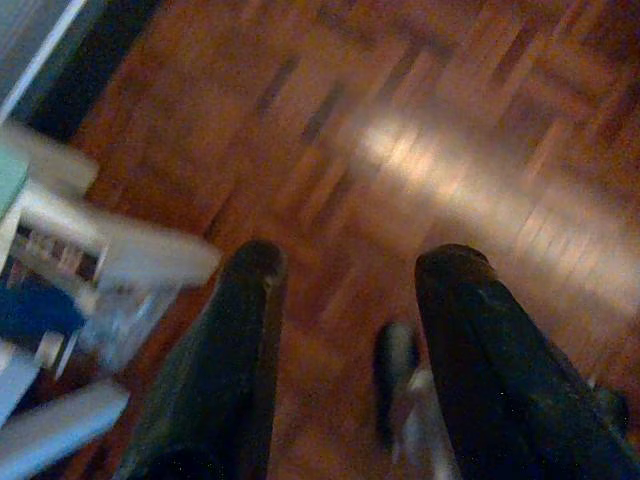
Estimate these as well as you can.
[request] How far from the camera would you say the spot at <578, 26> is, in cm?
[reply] Approximately 67.3 cm.
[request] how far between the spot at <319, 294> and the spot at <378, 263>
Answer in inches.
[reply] Approximately 4.3 in.
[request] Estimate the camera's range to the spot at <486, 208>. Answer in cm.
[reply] Approximately 65.3 cm.
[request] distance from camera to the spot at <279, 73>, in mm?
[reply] Approximately 704 mm.
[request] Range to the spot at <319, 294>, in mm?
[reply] Approximately 665 mm.
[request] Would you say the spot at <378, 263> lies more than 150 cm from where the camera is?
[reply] No.
